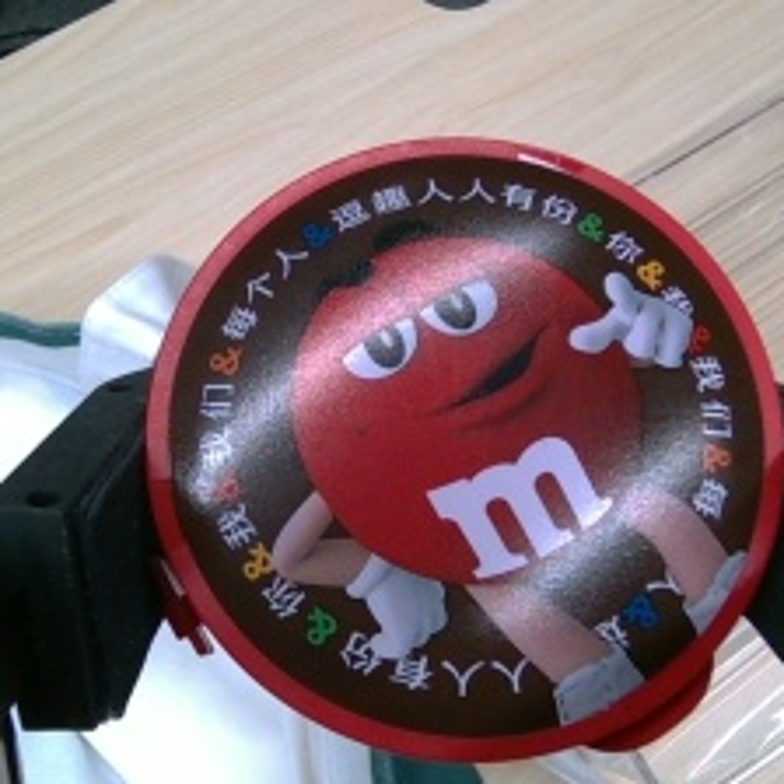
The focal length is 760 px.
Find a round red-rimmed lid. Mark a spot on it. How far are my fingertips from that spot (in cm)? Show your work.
Where the fingertips would meet: pixel (463, 433), depth ≈ 11.2 cm
Round red-rimmed lid: pixel (463, 414), depth ≈ 8.4 cm
Ahead = object depth - fingertip depth = 8.4 - 11.2 = -2.8 cm
Right of the fingertips ≈ -0.2 cm
Down from the fingertips ≈ -0.3 cm
Straight-line distance = √(ahead² + right² + down²) = √((-2.8)² + (-0.2)² + (-0.3)²) = 2.8 cm
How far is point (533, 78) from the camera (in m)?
0.360
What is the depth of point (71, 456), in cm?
7.9
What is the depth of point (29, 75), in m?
0.360
